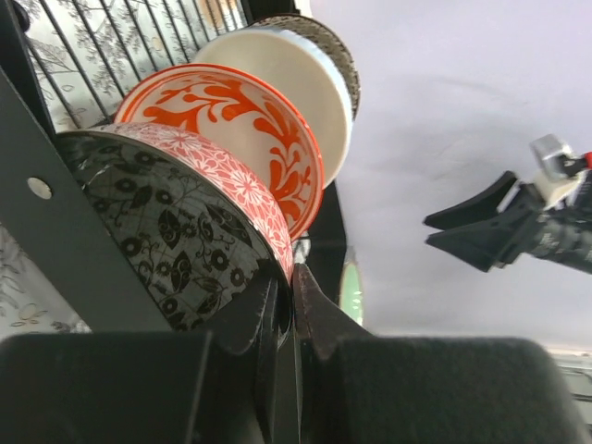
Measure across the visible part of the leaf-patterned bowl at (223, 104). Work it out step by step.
True size ≈ 9.9 cm
Opposite edges: (151, 76), (322, 190)
Size in pixels = √((322 − 151)² + (190 − 76)²) = 206 px
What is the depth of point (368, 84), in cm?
57.9
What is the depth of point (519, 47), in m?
0.494
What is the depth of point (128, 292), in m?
0.137
